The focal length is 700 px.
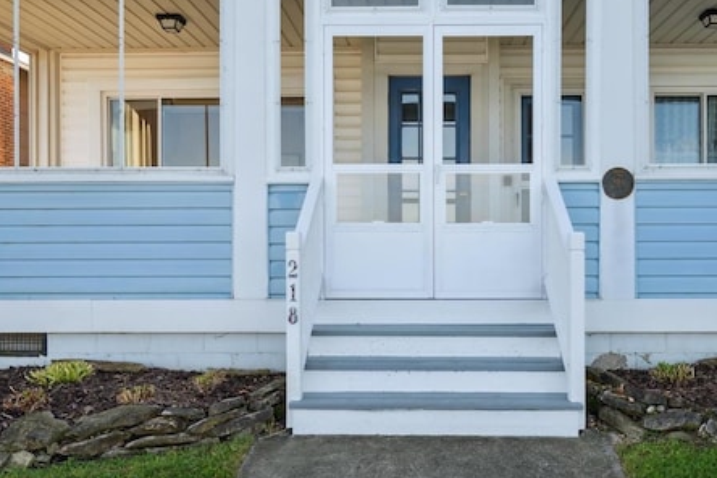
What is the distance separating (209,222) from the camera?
5.27 meters

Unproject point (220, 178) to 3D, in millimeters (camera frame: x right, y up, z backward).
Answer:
(-1008, 443, -5243)

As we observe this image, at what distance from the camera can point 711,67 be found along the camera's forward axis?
7.32 meters

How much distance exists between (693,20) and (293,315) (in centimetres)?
490

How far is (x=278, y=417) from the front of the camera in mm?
4402

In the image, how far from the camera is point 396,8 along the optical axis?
5189 millimetres

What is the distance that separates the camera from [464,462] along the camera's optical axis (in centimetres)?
375

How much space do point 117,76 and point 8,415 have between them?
424 centimetres

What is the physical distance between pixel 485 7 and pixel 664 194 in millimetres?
1906

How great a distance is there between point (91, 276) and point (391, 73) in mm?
2758

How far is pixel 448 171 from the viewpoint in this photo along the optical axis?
5212mm

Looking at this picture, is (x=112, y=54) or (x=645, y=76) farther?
(x=112, y=54)

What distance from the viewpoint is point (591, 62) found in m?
5.02

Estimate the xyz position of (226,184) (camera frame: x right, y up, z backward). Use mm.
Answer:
(-963, 397, -5250)

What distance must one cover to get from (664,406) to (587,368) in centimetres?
82

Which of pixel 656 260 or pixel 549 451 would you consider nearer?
pixel 549 451

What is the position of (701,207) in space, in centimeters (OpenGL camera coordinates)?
(252, 23, -497)

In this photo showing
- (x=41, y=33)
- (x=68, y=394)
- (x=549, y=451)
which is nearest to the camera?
(x=549, y=451)

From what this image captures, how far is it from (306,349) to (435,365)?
2.75 feet

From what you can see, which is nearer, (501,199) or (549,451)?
(549,451)

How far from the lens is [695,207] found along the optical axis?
4.97 meters

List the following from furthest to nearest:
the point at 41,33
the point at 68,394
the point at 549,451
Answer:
the point at 41,33 > the point at 68,394 > the point at 549,451

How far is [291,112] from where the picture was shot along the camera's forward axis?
7.06m
